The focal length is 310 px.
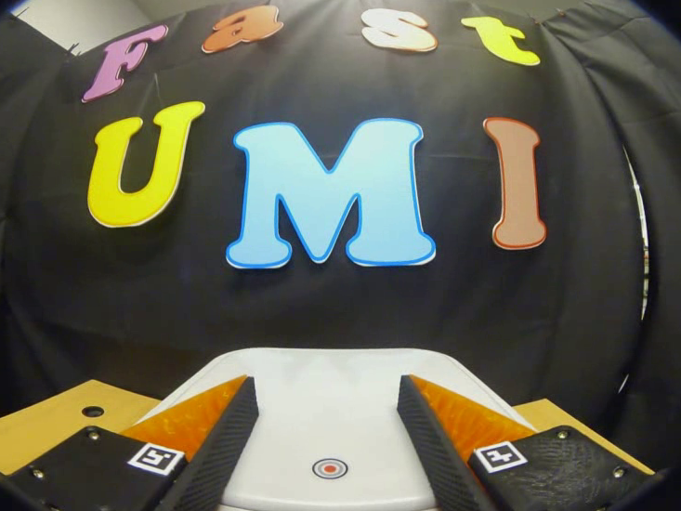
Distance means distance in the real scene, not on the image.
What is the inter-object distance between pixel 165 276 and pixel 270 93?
1.462 feet

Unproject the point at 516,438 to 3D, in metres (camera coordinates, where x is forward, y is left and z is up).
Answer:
(0.074, -0.065, -0.075)

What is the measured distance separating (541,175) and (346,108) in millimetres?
425

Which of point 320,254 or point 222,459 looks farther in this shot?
point 320,254

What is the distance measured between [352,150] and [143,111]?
1.606 feet

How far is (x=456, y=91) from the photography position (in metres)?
0.488

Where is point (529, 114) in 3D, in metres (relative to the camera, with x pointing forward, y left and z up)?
(0.489, -0.424, 0.358)

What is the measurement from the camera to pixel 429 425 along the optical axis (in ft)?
0.321

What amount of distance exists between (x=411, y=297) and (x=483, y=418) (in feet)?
1.294

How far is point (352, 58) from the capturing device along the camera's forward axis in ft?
1.613

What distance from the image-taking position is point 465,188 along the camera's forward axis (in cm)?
47.9

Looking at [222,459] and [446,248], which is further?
[446,248]

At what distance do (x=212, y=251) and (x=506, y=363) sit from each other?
635 millimetres

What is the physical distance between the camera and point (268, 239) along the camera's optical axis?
1.508 feet

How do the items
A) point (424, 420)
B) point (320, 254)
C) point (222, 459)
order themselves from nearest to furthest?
point (222, 459) < point (424, 420) < point (320, 254)

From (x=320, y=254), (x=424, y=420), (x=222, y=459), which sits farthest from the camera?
(x=320, y=254)

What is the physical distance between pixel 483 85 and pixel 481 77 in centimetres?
2.8

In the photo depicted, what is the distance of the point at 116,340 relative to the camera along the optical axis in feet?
1.577

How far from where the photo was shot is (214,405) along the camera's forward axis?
0.350 feet

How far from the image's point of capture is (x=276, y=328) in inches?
18.95

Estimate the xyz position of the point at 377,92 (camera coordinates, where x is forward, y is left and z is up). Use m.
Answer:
(0.484, -0.074, 0.355)

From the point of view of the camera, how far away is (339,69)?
1.603 feet

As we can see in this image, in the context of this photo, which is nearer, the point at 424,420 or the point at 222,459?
the point at 222,459
